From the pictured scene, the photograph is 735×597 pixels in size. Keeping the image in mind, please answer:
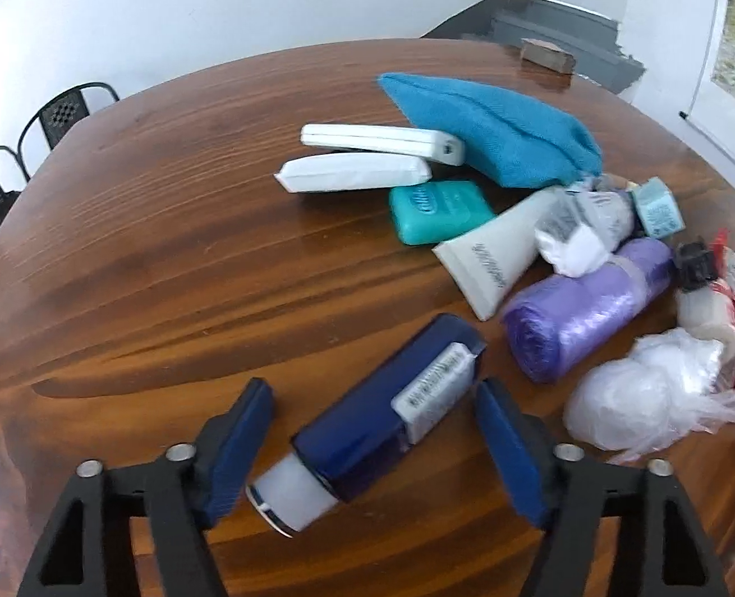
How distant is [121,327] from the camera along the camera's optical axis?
145 millimetres

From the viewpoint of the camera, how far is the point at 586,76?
3.388ft

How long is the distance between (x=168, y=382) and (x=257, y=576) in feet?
0.287

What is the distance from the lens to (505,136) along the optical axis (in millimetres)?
160

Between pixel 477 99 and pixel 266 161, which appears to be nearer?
pixel 477 99

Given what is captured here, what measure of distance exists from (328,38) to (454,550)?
1881 mm

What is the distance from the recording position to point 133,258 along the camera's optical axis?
0.175 meters

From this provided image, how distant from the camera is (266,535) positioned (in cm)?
9.3

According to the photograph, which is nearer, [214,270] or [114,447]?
[114,447]

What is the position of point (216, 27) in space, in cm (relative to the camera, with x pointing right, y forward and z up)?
(-71.0, 112.2, 125.9)

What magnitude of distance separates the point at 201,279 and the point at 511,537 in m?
0.179

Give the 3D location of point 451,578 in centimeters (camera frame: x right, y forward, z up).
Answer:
(2.7, 8.3, -9.2)

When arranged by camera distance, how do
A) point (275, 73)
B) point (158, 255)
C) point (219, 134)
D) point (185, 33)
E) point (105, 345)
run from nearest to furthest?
point (105, 345), point (158, 255), point (219, 134), point (275, 73), point (185, 33)

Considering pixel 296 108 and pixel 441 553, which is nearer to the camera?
pixel 441 553

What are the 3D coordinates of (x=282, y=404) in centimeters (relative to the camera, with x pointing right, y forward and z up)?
(-3.2, 12.4, -4.0)

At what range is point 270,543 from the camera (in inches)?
3.60

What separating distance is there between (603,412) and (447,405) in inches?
2.11

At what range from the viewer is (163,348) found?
0.454 feet

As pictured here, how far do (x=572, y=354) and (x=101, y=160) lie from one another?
440 mm

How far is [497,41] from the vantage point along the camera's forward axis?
1459mm

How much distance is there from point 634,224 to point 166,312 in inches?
10.16

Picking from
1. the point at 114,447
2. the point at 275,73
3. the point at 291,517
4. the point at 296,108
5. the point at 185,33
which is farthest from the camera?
the point at 185,33

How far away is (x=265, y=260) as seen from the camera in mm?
170
